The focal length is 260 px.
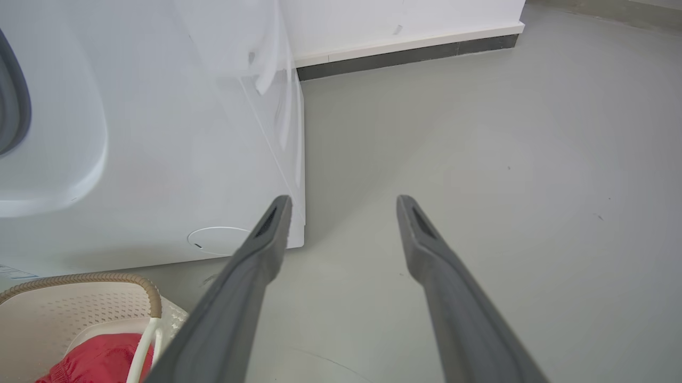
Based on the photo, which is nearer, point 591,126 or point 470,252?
point 470,252

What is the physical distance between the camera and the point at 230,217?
369mm

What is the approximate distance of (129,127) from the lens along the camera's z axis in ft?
0.76

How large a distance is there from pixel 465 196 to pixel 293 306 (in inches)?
15.24

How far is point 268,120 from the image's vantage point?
353 mm

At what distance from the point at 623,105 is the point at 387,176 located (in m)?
0.61

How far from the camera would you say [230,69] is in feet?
0.79

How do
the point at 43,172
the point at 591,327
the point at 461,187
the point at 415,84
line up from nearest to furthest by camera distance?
the point at 43,172, the point at 591,327, the point at 461,187, the point at 415,84

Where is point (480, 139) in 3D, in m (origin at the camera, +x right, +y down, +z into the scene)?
(0.330, -0.114, 0.612)

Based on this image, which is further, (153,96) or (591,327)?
(591,327)

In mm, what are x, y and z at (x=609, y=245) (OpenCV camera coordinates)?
(458, 99, 426)

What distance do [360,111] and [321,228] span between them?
1.204 ft

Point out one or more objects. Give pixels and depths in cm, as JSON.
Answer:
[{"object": "dark skirting strip", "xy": [405, 53], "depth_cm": 81.1}, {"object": "basket", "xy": [80, 308], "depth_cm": 40.6}]

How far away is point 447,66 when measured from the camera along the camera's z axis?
0.80m

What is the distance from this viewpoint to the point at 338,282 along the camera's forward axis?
0.46 meters

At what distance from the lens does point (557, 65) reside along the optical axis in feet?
2.42

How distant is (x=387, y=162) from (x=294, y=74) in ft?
1.12

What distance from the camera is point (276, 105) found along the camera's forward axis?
1.371 feet
